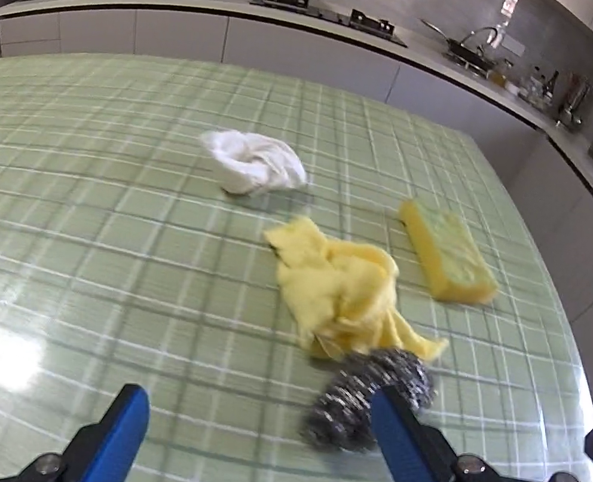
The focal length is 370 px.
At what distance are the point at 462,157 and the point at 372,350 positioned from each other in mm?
442

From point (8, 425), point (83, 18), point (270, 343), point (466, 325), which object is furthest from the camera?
point (83, 18)

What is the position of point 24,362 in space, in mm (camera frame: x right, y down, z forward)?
(-154, 64, 157)

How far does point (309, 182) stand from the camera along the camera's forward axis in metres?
0.344

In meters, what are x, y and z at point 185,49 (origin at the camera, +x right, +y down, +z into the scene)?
(-0.480, -0.903, 1.472)

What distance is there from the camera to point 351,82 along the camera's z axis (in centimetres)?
155.6

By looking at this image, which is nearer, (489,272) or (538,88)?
(489,272)

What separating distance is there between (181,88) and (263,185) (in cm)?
24.6

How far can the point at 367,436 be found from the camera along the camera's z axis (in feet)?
0.514

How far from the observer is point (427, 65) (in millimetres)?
1474

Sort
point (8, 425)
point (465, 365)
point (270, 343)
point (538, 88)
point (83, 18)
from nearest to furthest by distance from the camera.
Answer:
point (8, 425) → point (270, 343) → point (465, 365) → point (83, 18) → point (538, 88)

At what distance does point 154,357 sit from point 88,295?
6.2 cm

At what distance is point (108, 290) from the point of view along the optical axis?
0.206 m

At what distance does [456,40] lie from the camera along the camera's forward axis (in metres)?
1.680

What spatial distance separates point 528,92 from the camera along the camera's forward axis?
1781 mm

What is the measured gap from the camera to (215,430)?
0.166 meters

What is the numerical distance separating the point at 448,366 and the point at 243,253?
17.0 centimetres

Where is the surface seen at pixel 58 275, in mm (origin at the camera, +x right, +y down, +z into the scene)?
(-156, 18, 203)

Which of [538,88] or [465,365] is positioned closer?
[465,365]

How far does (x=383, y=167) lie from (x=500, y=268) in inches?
6.79

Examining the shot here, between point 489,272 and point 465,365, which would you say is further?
point 489,272

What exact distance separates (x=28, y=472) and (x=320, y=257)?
0.195 meters

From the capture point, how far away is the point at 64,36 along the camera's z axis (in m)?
1.361
